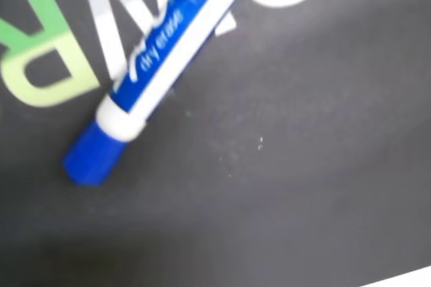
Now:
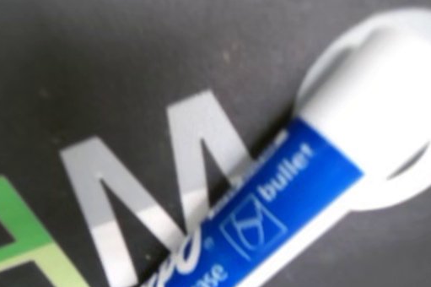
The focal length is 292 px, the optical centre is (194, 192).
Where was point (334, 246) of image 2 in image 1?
[261, 39]
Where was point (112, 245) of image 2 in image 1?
[109, 34]
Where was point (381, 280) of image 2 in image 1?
[296, 74]
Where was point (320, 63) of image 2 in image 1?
out of view
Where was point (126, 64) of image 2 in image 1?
out of view
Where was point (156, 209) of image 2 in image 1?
[138, 1]
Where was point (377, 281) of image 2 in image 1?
[293, 75]
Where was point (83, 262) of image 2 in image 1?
[89, 50]
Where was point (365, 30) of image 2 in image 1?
out of view
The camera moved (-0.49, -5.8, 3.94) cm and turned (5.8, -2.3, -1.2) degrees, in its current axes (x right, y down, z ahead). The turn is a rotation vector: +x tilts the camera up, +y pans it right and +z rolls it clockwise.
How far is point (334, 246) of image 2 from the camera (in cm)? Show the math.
In image 1: (261, 39)
Lens distortion: small
With the camera's turn undone = (261, 39) rotated by (-5.8, 2.3, 1.2) degrees = (273, 75)
Shift in y = 75 − 246 = -171 px
Pixels from centre = 75 − 192 = -117 px
Depth = (focal length × move down − pixels from centre × move ahead) ÷ shift = (292 × (-5.8) − (-117) × 3.94) ÷ (-171) = (-1693.6 − (-460.98)) ÷ (-171) = -1232.62 ÷ (-171) = 7.2 cm
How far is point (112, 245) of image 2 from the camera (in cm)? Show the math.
In image 1: (109, 34)
Lens distortion: small
With the camera's turn undone = (109, 34) rotated by (-5.8, 2.3, 1.2) degrees = (128, 70)
Shift in y = 70 − 245 = -175 px
Pixels from centre = 70 − 192 = -122 px
Depth = (focal length × move down − pixels from centre × move ahead) ÷ shift = (292 × (-5.8) − (-122) × 3.94) ÷ (-175) = (-1693.6 − (-480.68)) ÷ (-175) = -1212.92 ÷ (-175) = 6.9 cm
